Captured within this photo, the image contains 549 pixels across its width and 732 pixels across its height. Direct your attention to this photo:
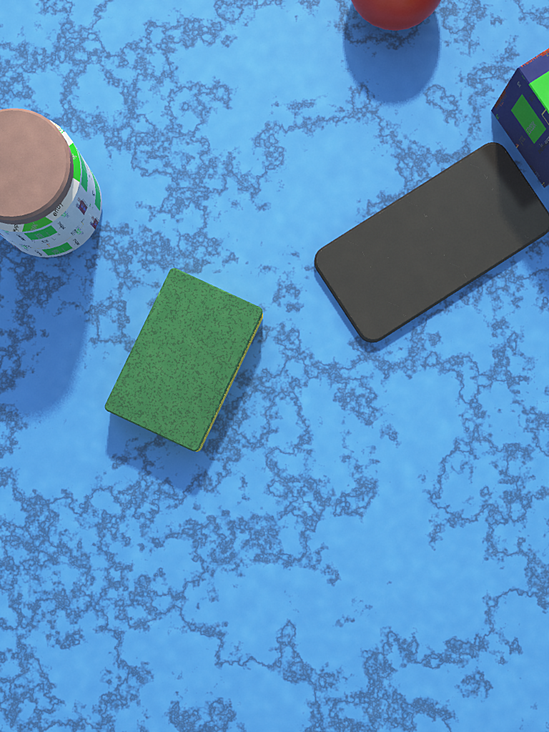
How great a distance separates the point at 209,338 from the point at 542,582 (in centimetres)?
28.7

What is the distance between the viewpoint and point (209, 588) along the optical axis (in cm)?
71.0

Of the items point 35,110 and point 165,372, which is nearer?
point 165,372

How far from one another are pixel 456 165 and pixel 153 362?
25.7 cm

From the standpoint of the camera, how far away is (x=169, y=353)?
0.697m

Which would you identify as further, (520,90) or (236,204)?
(236,204)

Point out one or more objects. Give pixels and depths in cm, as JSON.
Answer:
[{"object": "phone", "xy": [432, 241], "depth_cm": 72.4}]

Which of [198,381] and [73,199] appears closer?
[73,199]

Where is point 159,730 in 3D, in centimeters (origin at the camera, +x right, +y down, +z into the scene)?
(-7.9, 25.0, 70.1)

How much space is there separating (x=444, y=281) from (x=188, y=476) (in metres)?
0.227

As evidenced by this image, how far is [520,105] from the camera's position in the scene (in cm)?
69.0

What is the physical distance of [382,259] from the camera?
72.3 centimetres

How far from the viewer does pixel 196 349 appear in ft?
2.288

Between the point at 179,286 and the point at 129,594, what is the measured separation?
216 mm

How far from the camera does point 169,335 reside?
0.698 metres

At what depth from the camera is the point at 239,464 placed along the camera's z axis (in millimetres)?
718

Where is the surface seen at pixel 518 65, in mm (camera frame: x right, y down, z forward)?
(178, -219, 744)

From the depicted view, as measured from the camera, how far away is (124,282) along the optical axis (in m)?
0.730
